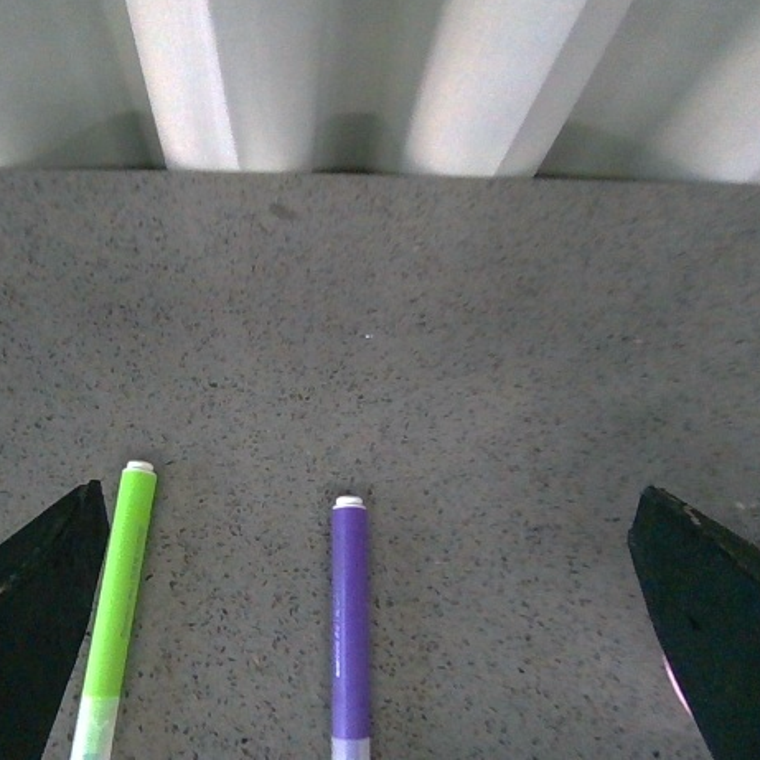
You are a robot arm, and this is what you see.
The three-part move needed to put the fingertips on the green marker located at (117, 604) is 8.7 cm to the left, 15.2 cm down and 11.3 cm forward.
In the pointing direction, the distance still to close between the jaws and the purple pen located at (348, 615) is 11.3 cm.
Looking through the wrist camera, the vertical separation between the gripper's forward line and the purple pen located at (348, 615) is 15.9 cm down.
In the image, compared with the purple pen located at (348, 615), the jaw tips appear higher.
